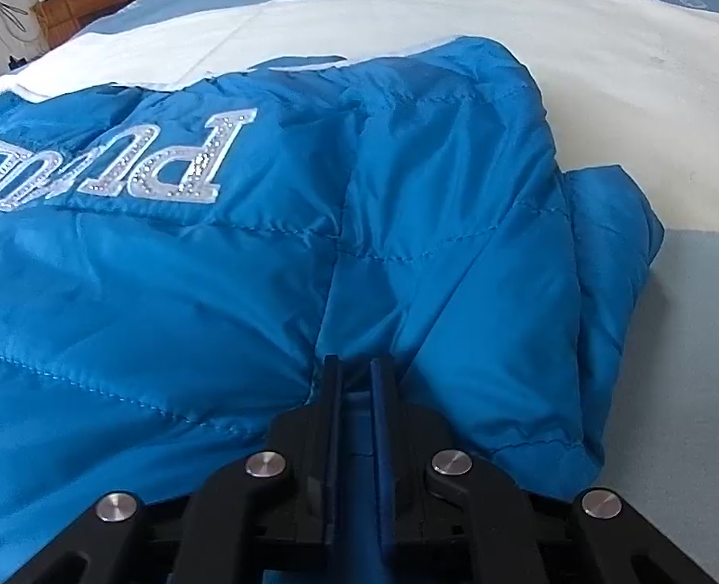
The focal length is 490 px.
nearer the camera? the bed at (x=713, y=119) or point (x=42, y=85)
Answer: bed at (x=713, y=119)
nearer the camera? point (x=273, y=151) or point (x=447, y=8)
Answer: point (x=273, y=151)
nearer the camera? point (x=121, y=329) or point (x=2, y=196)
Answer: point (x=121, y=329)
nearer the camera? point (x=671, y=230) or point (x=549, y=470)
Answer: point (x=549, y=470)
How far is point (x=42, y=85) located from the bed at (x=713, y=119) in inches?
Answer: 26.1
